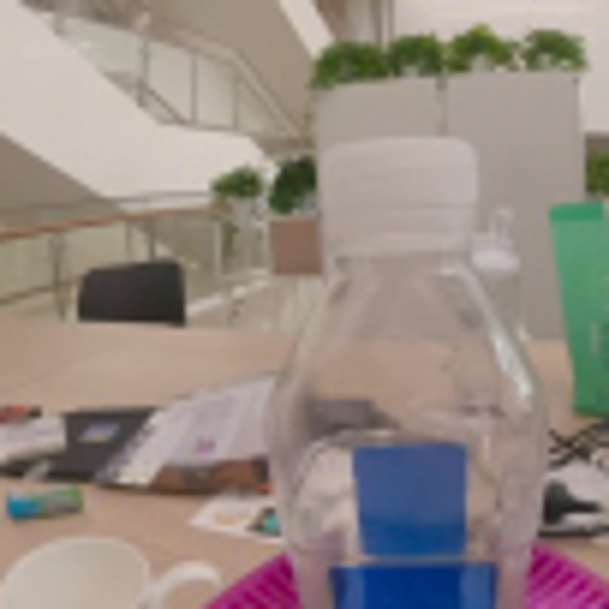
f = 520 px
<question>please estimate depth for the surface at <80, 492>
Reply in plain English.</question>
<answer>0.47 m from the camera.</answer>
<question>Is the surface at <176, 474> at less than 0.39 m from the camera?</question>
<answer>No</answer>
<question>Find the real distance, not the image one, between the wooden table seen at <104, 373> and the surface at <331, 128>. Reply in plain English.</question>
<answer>About 2.50 m, straight-line.</answer>
